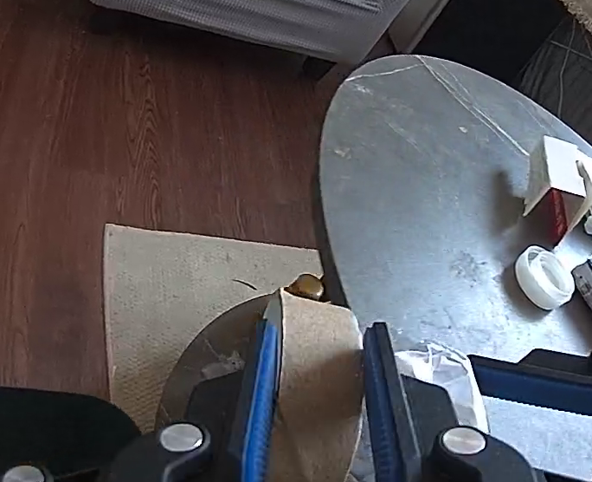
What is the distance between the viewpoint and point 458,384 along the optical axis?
14.1 centimetres

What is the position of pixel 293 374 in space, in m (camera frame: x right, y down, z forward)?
(-0.001, 0.030, 0.116)

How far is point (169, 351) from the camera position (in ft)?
2.374

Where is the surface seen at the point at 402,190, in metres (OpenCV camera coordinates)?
(0.058, -0.028, 0.288)

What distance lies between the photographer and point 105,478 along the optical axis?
7.6cm

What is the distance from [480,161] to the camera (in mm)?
356

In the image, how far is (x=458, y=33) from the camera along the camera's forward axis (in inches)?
62.46

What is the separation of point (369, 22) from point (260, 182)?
0.458 metres

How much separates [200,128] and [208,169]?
0.111 metres

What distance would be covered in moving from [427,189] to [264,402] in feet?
0.756

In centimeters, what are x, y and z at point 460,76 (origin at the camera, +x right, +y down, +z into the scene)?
(14.6, -14.4, 44.0)

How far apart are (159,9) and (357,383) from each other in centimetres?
104.4

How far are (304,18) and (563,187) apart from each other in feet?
2.945

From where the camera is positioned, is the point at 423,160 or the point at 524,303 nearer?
the point at 524,303

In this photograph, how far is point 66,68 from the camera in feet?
3.136

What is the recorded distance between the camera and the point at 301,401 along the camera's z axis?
0.372 ft

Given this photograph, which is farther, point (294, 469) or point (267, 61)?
point (267, 61)

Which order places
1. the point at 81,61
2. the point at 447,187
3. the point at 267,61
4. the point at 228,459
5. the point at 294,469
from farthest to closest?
the point at 267,61
the point at 81,61
the point at 447,187
the point at 294,469
the point at 228,459

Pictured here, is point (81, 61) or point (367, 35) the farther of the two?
point (367, 35)

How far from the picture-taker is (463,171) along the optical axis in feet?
1.105

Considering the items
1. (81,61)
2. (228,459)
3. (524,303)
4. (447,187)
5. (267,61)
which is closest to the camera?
(228,459)

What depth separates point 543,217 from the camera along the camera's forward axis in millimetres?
354

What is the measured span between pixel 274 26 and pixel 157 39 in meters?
0.286
